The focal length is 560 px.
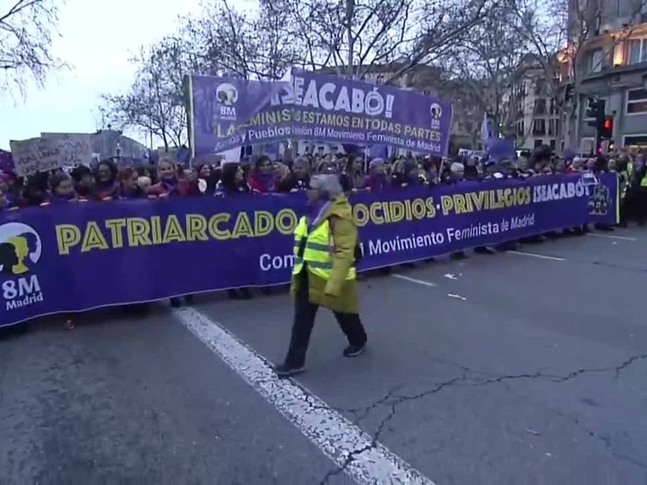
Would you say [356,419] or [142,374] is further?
[142,374]

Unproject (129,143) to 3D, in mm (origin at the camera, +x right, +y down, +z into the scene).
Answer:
(-5502, -2793, 15579)

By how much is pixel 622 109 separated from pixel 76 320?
150 feet

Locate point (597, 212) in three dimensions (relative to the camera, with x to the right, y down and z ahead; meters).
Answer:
(5.88, -0.65, 12.45)

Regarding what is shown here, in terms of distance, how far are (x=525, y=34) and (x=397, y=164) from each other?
90.3 feet

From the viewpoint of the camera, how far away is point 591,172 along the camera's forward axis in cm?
1215

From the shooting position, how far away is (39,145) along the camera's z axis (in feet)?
23.4

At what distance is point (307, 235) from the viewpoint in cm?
429

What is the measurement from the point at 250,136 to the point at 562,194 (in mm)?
7039

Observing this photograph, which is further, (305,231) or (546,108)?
(546,108)

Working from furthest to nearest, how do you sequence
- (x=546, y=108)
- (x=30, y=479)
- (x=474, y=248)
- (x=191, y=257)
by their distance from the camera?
1. (x=546, y=108)
2. (x=474, y=248)
3. (x=191, y=257)
4. (x=30, y=479)

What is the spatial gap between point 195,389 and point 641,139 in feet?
150

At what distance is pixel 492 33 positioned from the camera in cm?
3049

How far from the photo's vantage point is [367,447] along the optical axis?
3.28m

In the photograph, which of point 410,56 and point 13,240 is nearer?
point 13,240

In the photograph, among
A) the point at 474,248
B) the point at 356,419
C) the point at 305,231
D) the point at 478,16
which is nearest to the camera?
the point at 356,419

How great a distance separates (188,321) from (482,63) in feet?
129

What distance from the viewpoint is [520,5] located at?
31240mm

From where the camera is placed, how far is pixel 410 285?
7.58 metres

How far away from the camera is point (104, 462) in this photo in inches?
120

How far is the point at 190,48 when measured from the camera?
31652 mm

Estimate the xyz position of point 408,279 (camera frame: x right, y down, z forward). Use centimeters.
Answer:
(119, 52, 796)

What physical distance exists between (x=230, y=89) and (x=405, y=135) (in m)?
3.04
